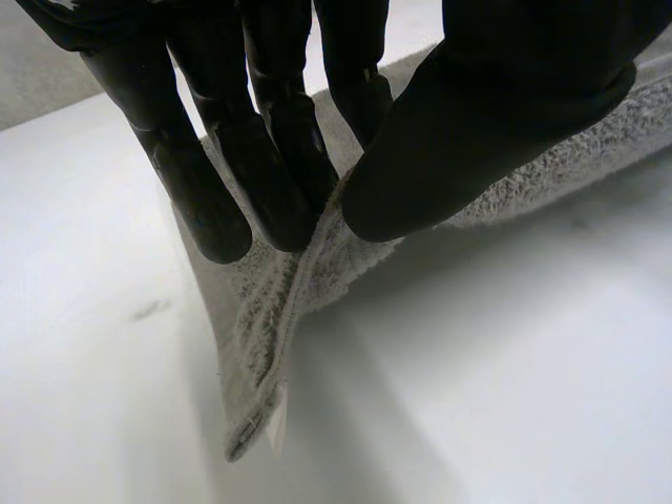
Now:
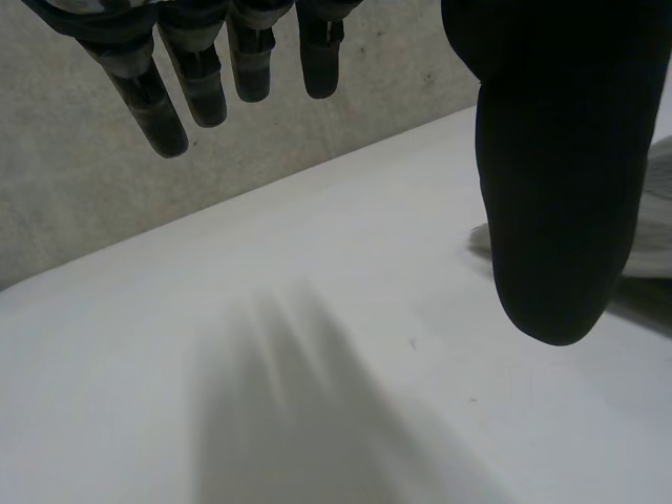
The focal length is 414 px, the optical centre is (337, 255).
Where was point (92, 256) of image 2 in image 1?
[40, 121]
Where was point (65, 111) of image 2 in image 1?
out of view
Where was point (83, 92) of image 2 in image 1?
out of view
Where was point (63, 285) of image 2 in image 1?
[20, 147]
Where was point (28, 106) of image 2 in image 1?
out of view
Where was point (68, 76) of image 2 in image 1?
out of view
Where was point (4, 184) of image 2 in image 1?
out of view
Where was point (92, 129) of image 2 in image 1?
out of view
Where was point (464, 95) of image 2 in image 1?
out of view
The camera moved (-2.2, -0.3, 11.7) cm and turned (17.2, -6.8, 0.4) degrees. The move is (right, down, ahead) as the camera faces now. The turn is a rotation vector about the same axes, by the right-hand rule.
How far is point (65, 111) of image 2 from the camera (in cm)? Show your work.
In image 1: out of view, so can't triangulate
Estimated depth ≈ 56.3 cm
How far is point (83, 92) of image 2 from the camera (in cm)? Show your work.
In image 1: out of view, so can't triangulate
Estimated depth ≈ 56.3 cm
